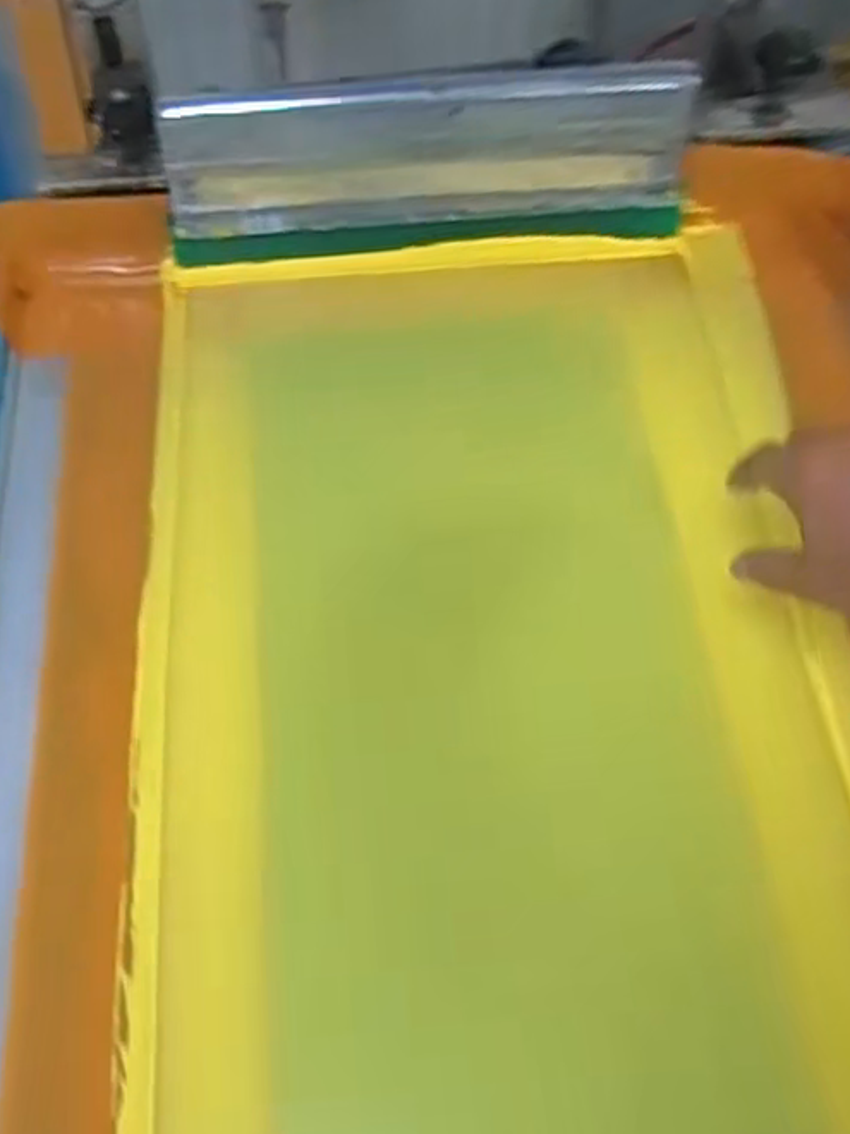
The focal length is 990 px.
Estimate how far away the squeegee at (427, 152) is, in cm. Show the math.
Edges: (164, 176), (691, 138)
True size ≈ 36.8 cm
Size in pixels = √((691 - 164)² + (176 - 138)²) = 528 px
Distance from the camera = focal length × true size / size in pixels = 990 × 36.8 / 528 = 69.0 cm
